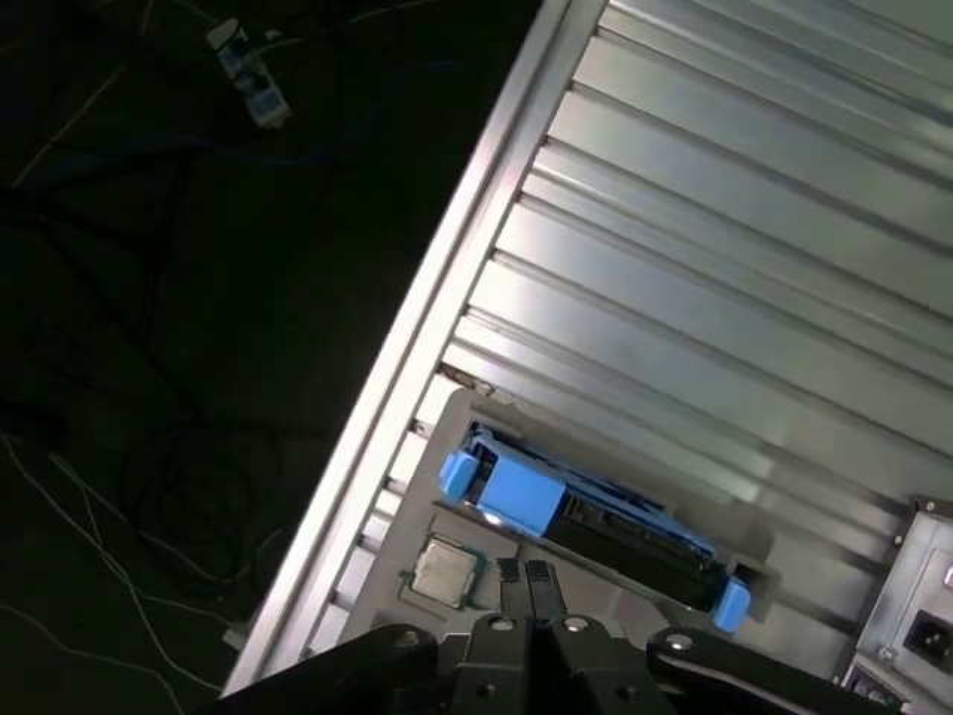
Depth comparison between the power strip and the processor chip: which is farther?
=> power strip
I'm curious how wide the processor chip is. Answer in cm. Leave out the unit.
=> 3.5
